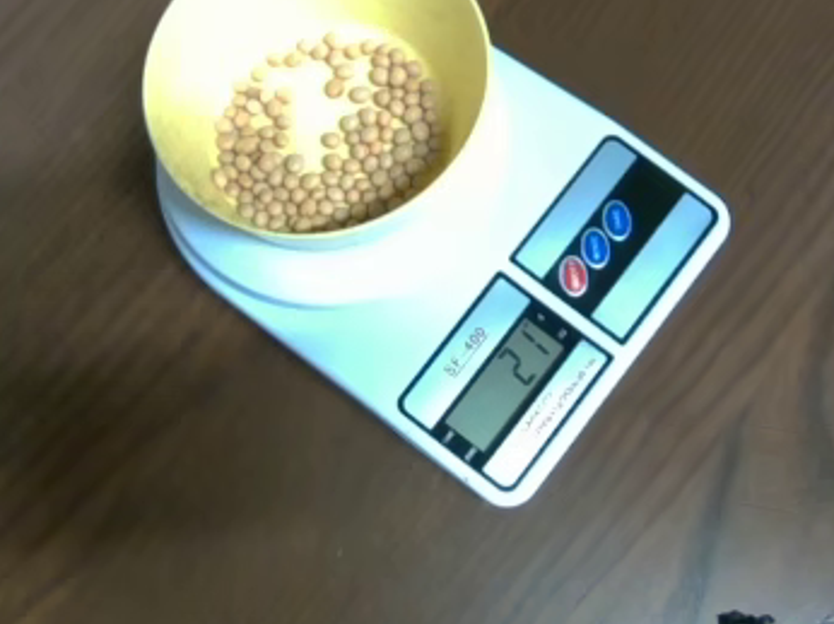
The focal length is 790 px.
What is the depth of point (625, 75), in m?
0.340
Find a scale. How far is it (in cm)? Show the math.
Pixel: (483, 319)
Edges: (318, 370), (539, 78)
Size in the image = √((539 - 318)² + (370 - 78)²) = 366 px
True size ≈ 15.0 cm
Distance = focal length · true size / size in the image = 790 · 15.0 / 366 = 32.4 cm
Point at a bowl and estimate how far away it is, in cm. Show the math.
Pixel: (251, 6)
Edges: (145, 106), (483, 106)
Size in the image = 483 - 145 = 338 px
True size ≈ 11.7 cm
Distance = focal length · true size / size in the image = 790 · 11.7 / 338 = 27.3 cm
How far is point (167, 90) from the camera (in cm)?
27.9
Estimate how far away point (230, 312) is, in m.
0.337
